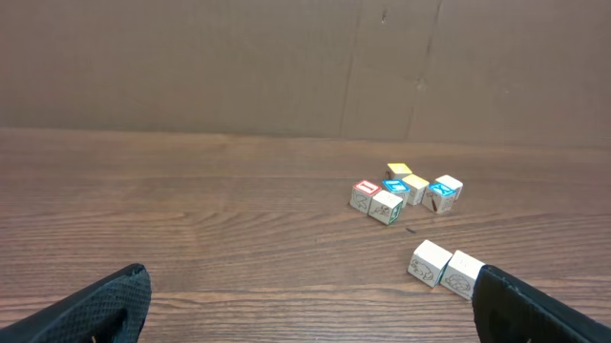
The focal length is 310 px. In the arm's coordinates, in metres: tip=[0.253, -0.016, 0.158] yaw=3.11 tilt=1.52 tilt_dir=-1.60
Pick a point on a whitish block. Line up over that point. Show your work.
Whitish block: at (431, 256)
Spot straight below the gripper: below the image
Offset right in the image ≈ 0.143 m
Offset up in the image ≈ 0.167 m
Image right, in the arm's axes = (cos(yaw), sin(yaw)) = (cos(3.11), sin(3.11)) = (-1.000, 0.032)
Image up, in the arm's axes = (-sin(yaw), cos(yaw)) = (-0.032, -1.000)
Move = offset right × image right + offset up × image up = 0.143 × (-1.000, 0.032) + 0.167 × (-0.032, -1.000) = (-0.148, -0.162) m
Goal = tip + move = (0.253, -0.016) + (-0.148, -0.162) = (0.105, -0.178) m
Distance to move = √((-0.148)² + (-0.162)²) = 0.219 m
Lined up to begin with (within 0.02 m)? 0.219 ≥ 0.02, so no
